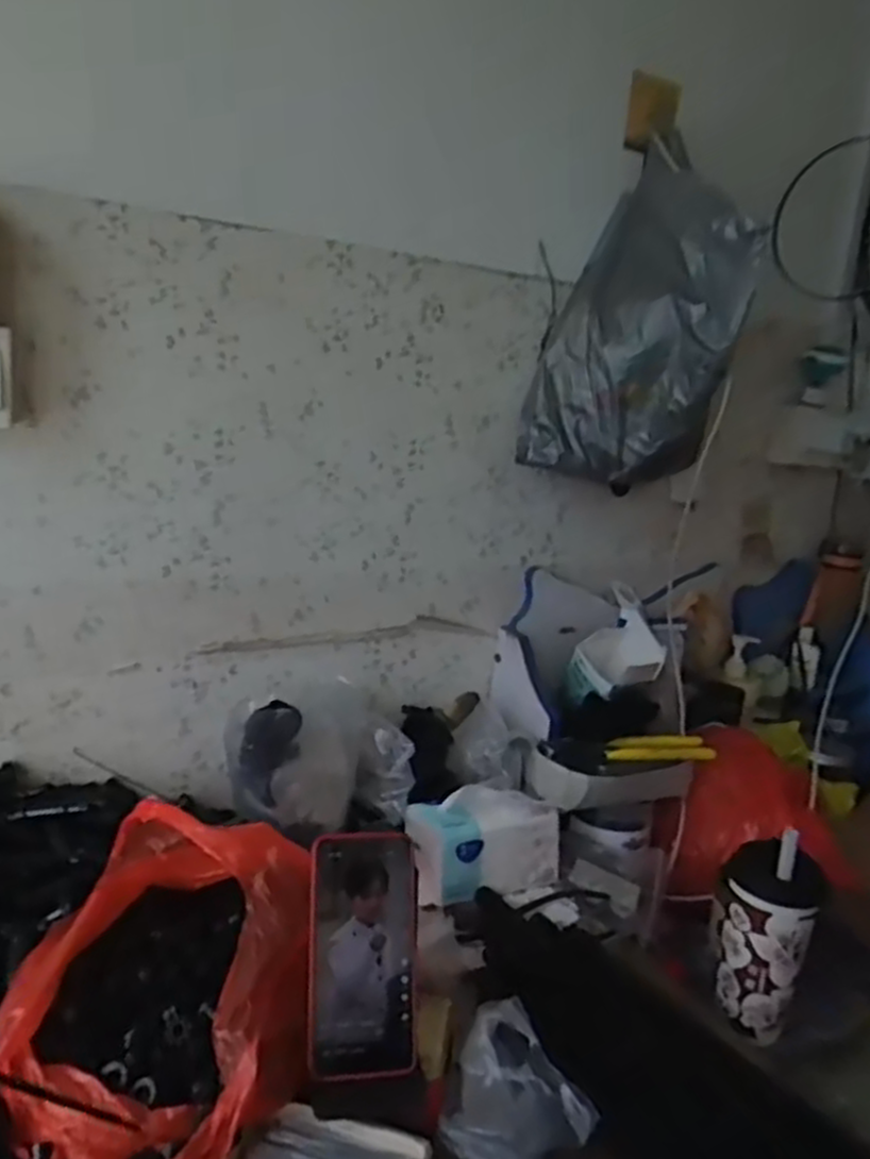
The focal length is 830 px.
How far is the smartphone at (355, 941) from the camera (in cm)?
60.9
